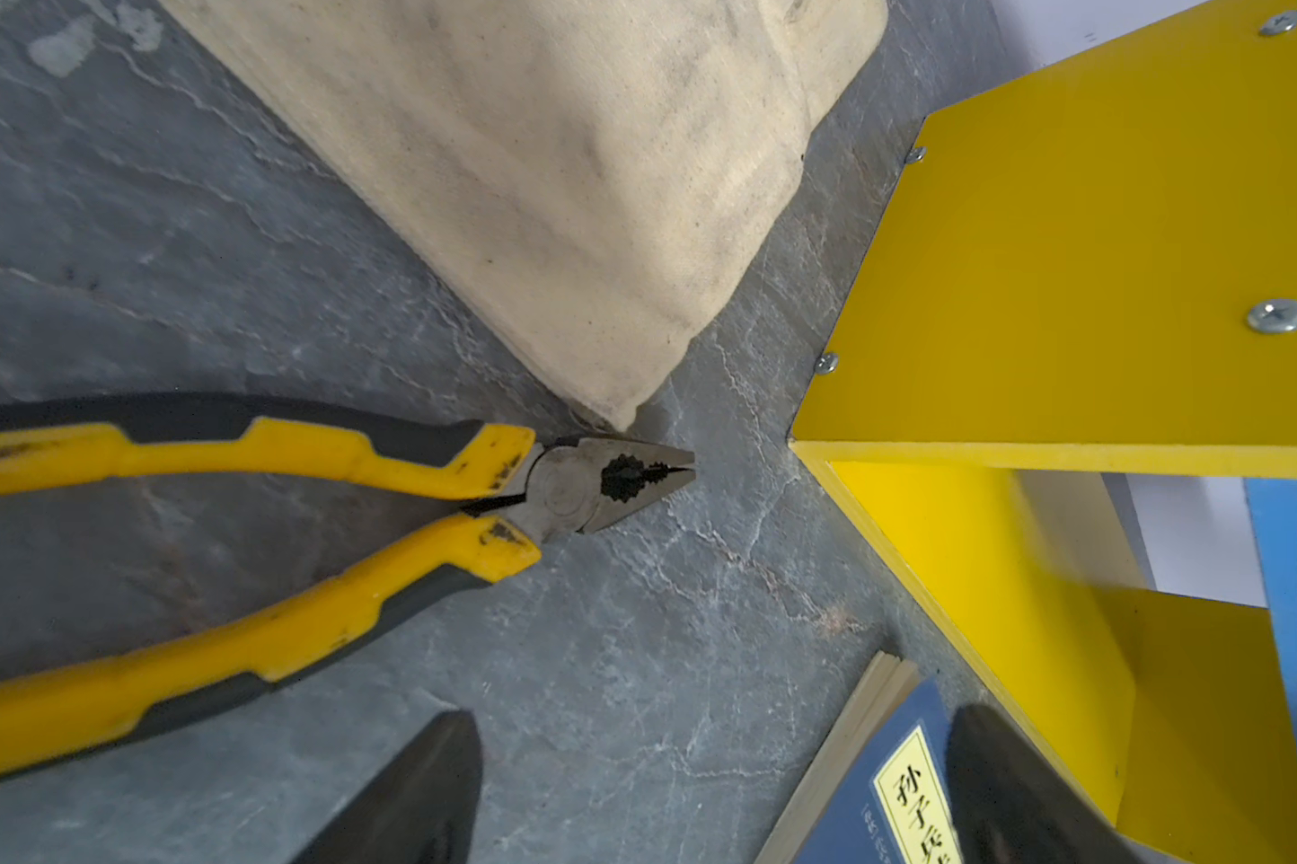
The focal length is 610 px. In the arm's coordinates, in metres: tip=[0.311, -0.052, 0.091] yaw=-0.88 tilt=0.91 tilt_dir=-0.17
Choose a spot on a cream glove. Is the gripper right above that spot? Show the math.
Cream glove: at (558, 55)
Spot straight below the gripper: (473, 639)
Gap right in the picture ≈ 0.015 m
Gap up in the picture ≈ 0.144 m
Picture right, in the arm's axes = (cos(yaw), sin(yaw)) = (cos(-0.88), sin(-0.88)) = (0.637, -0.771)
Picture up, in the arm's axes = (-sin(yaw), cos(yaw)) = (0.771, 0.637)
Move = gap right * picture right + gap up * picture up = 0.015 * (0.637, -0.771) + 0.144 * (0.771, 0.637) = (0.121, 0.080) m
Goal = tip + move = (0.311, -0.052) + (0.121, 0.080) = (0.432, 0.028) m
Length of the move = sqrt(0.121^2 + 0.080^2) = 0.145 m
Lined up (within 0.02 m)? 0.145 >= 0.02, so no
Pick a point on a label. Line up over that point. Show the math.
Label: at (911, 792)
Spot straight below the gripper: (473, 639)
Gap right in the picture ≈ 0.180 m
Gap up in the picture ≈ -0.090 m
Picture right, in the arm's axes = (cos(yaw), sin(yaw)) = (cos(-0.88), sin(-0.88)) = (0.637, -0.771)
Picture up, in the arm's axes = (-sin(yaw), cos(yaw)) = (0.771, 0.637)
Move = gap right * picture right + gap up * picture up = 0.180 * (0.637, -0.771) + (-0.090) * (0.771, 0.637) = (0.045, -0.196) m
Goal = tip + move = (0.311, -0.052) + (0.045, -0.196) = (0.356, -0.248) m
Length of the move = sqrt(0.045^2 + (-0.196)^2) = 0.201 m
Lined up before moving (within 0.02 m)? 0.201 >= 0.02, so no
